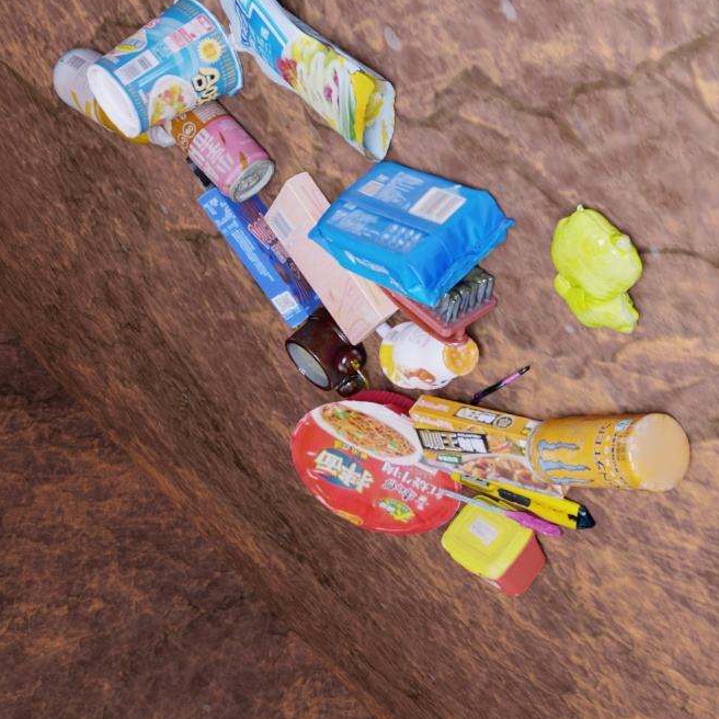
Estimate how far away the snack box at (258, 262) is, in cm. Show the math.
Edges: (212, 187), (306, 318)
Real span ~ 16.6 cm
Span in pixels = sqrt((306 - 212)**2 + (318 - 187)**2) = 161 px
Focal length ~ 1010 px
Distance from the camera = focal length * real span / span in pixels = 1010 * 16.6 / 161 = 104.1 cm
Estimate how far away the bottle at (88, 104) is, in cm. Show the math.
Edges: (77, 47), (161, 146)
Real span ~ 13.9 cm
Span in pixels = sqrt((161 - 77)**2 + (146 - 47)**2) = 130 px
Distance from the camera = focal length * real span / span in pixels = 1010 * 13.9 / 130 = 108.0 cm
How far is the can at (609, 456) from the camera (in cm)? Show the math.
Edges: (526, 451), (691, 451)
Real span ~ 13.0 cm
Span in pixels = 691 - 526 = 165 px
Distance from the camera = focal length * real span / span in pixels = 1010 * 13.0 / 165 = 79.6 cm
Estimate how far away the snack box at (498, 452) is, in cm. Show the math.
Edges: (423, 453), (567, 489)
Real span ~ 13.9 cm
Span in pixels = sqrt((567 - 423)**2 + (489 - 453)**2) = 148 px
Distance from the camera = focal length * real span / span in pixels = 1010 * 13.9 / 148 = 94.9 cm
